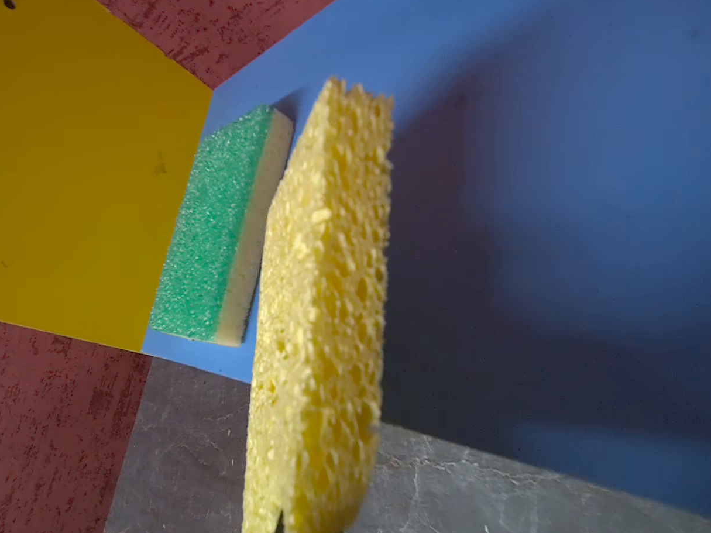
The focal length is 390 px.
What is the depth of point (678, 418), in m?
0.079
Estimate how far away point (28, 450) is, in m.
0.548
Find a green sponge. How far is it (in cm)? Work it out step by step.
Position in the image: (208, 283)
Endpoints: (193, 339), (249, 112)
Span in the image = √((249 − 193)² + (339 − 112)²) = 234 px
Real span ≈ 11.5 cm
Depth = focal length × real span / span in the image = 390 × 11.5 / 234 = 19.2 cm
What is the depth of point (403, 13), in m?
0.171
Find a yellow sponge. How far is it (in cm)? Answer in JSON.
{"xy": [320, 295], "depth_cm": 7.9}
